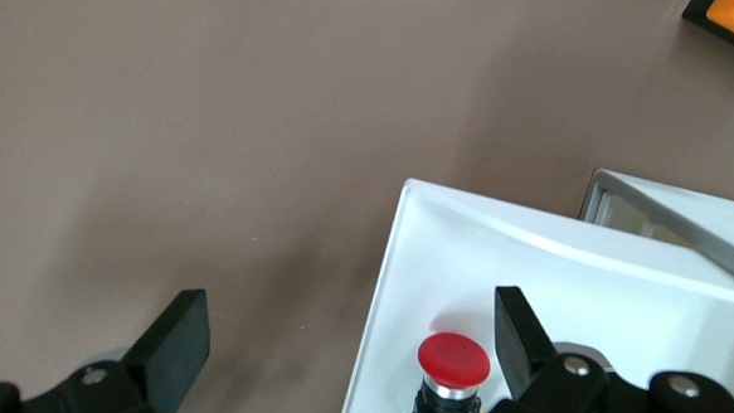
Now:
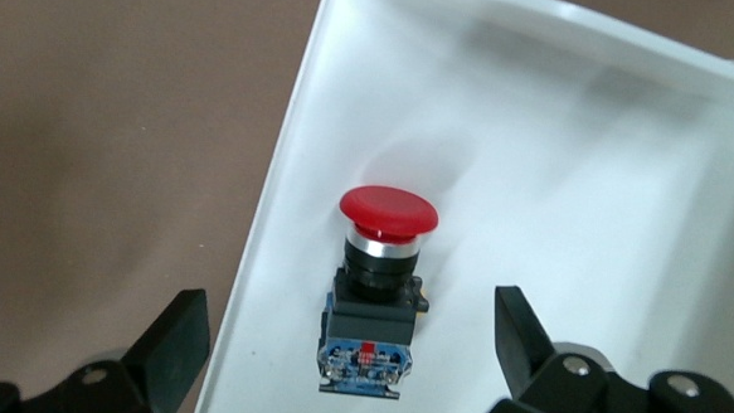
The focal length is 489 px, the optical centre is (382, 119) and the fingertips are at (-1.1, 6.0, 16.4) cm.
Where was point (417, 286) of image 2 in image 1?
[477, 407]
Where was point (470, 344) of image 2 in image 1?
out of view
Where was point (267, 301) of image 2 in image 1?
[368, 412]
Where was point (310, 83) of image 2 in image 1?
[392, 263]
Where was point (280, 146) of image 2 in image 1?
[372, 307]
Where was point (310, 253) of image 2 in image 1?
[396, 379]
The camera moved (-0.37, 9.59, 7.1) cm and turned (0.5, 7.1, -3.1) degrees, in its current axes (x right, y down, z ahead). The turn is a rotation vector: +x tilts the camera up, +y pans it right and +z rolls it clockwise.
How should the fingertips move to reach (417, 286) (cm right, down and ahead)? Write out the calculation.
In image 1: (477, 407)
Lens distortion: small
Corrected for the turn = (477, 407) rotated by (-0.5, -7.1, 3.1) degrees = (400, 412)
Shift in y = 412 - 286 = 126 px
Pixels from centre = 412 - 119 = 293 px
Depth = (focal length · move down - pixels from centre · move ahead) / shift = (489 · 9.59 - 293 · 7.1) / 126 = (4689.51 - 2080.3) / 126 = 2609.21 / 126 = 20.7 cm
Right of the camera = (x - centre x) · depth / focal length = (417 - 382) · 20.7 / 489 = 1.5 cm
Down from the camera = (y - centre y) · depth / focal length = (286 - 119) · 20.7 / 489 = 7.1 cm
From the fingertips = (right, down, depth) - fingertips = (1.5, 7.1, 20.7) - (-1.1, 6.0, 16.4) = (2.6, 1.1, 4.3) cm
Between the fingers? no
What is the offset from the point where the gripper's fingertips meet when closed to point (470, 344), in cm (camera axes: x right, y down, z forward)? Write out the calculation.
In image 1: out of view, so can't triangulate
Depth ≈ 22.8 cm
Right of the camera = (x - centre x) · depth / focal length = (470 - 382) · 22.8 / 489 = 4.1 cm
Down from the camera = (y - centre y) · depth / focal length = (344 - 119) · 22.8 / 489 = 10.5 cm
From the fingertips = (right, down, depth) - fingertips = (4.1, 10.5, 22.8) - (-1.1, 6.0, 16.4) = (5.2, 4.5, 6.4) cm
Between the fingers? no
